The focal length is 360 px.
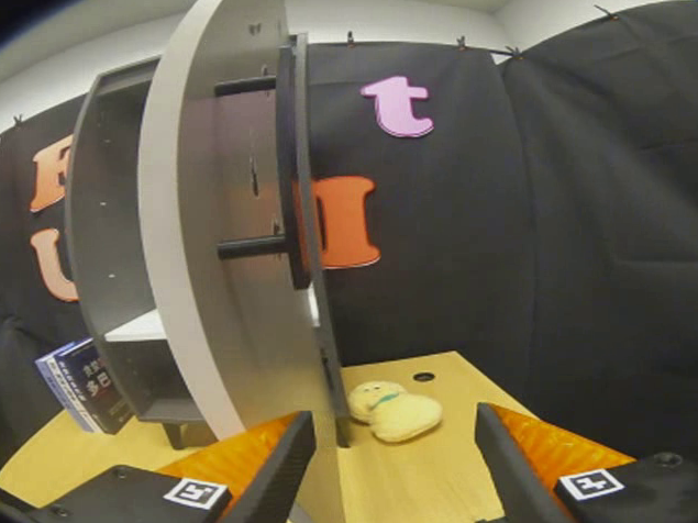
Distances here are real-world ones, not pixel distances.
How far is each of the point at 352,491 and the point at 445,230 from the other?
0.900 m

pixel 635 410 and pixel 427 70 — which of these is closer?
pixel 635 410

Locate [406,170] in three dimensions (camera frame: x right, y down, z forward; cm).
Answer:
(17.5, -33.5, 110.8)

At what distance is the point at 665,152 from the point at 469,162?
2.109 feet

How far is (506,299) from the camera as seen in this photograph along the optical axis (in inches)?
44.43

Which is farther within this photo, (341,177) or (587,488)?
(341,177)

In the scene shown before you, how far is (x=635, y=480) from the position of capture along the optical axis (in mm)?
56

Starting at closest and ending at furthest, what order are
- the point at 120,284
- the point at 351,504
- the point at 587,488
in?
1. the point at 587,488
2. the point at 351,504
3. the point at 120,284

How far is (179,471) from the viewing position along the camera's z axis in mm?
90

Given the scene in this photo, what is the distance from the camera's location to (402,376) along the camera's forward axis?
35.86 inches

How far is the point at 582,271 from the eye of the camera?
94.9cm

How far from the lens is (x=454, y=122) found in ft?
3.666

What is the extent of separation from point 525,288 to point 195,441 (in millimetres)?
1126

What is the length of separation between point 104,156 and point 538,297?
4.362 feet

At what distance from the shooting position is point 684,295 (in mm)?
597

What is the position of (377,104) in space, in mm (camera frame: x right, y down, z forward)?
(80, -605, 1101)

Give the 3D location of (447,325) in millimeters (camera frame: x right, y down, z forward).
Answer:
(320, 238, 1122)

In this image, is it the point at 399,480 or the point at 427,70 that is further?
the point at 427,70

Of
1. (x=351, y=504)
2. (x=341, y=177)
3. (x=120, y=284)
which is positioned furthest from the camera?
(x=341, y=177)

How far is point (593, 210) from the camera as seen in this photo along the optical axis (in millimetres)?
894

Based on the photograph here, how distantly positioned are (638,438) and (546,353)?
48.5cm

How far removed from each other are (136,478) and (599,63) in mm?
1329

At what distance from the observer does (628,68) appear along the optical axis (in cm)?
65.1
